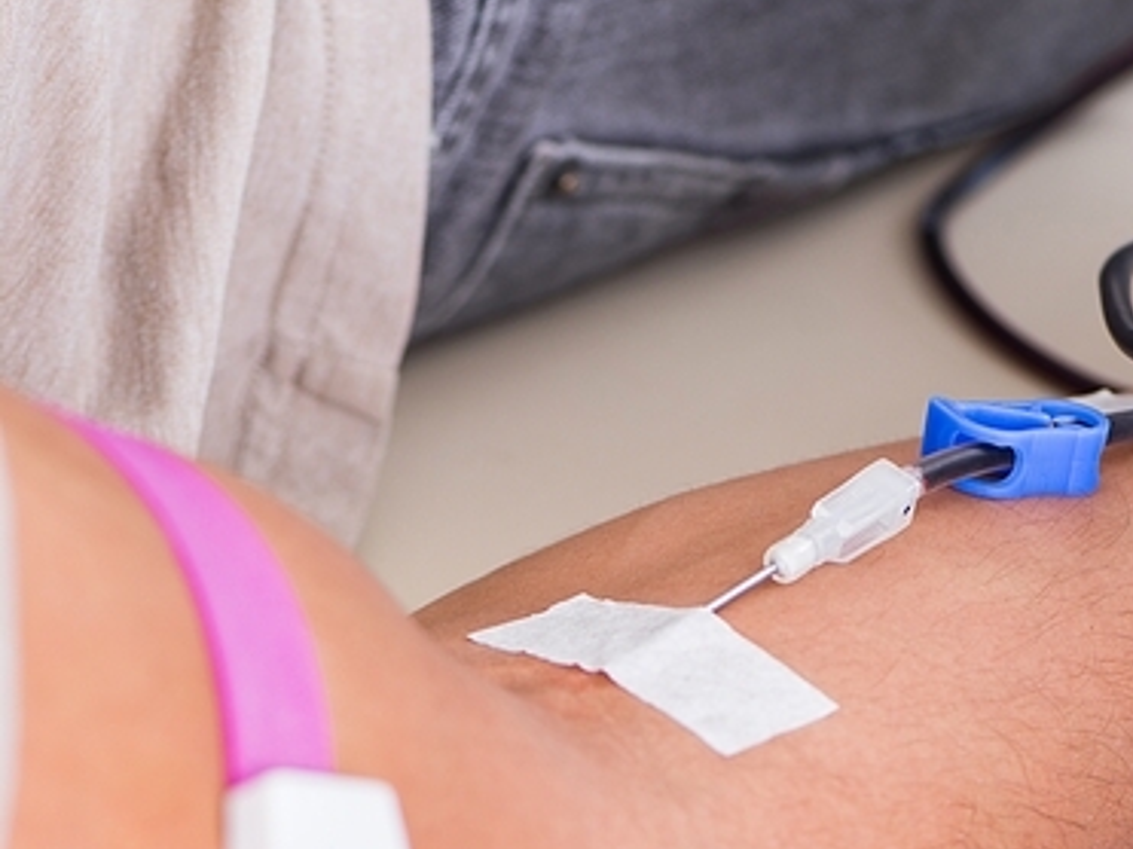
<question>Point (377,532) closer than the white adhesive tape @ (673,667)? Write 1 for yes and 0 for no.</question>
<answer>0</answer>
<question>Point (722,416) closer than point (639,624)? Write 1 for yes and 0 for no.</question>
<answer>0</answer>
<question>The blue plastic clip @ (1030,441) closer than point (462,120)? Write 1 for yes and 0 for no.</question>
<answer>1</answer>
